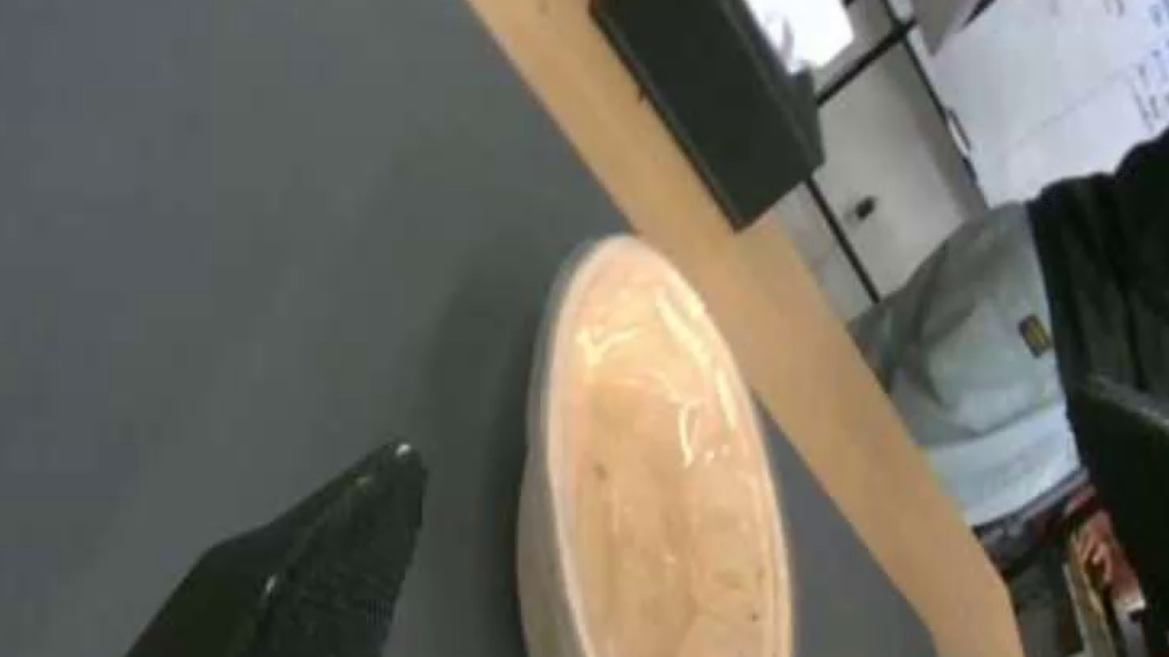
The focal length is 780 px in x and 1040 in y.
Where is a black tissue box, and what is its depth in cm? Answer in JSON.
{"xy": [668, 4], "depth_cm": 60.5}
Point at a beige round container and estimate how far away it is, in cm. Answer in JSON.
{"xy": [656, 577], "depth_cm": 35.8}
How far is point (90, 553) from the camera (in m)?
0.21
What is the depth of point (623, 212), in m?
0.56
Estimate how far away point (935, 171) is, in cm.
295.3
